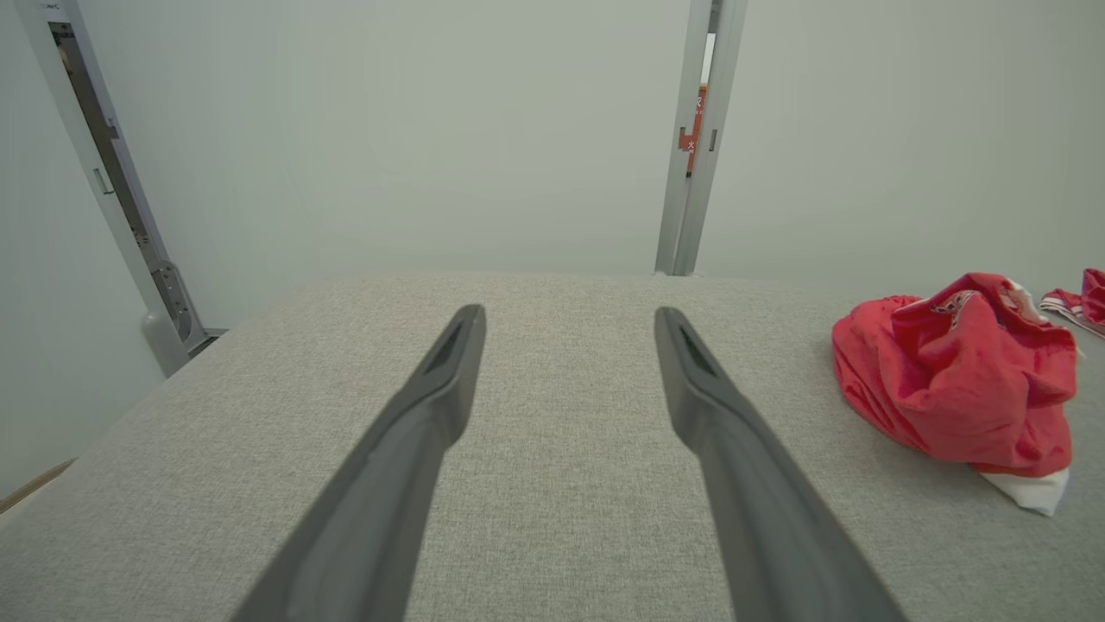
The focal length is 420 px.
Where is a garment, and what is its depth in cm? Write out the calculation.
Position in the image: (953, 361)
Edge pixels: (926, 453), (1014, 283)
Span in the image = √((1014 - 926)² + (453 - 283)²) = 191 px
Physical span ≈ 10.6 cm
Distance from the camera = focal length · physical span / span in the image = 420 · 10.6 / 191 = 23.3 cm
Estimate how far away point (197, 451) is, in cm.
26.3
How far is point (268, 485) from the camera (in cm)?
24.0
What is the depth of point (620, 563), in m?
0.20
